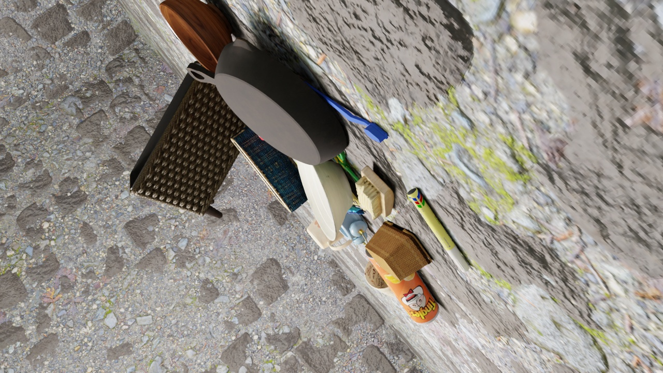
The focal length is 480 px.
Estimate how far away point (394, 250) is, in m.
0.76
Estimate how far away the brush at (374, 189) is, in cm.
69.7
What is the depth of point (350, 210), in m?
0.95
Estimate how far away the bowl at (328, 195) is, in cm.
85.5
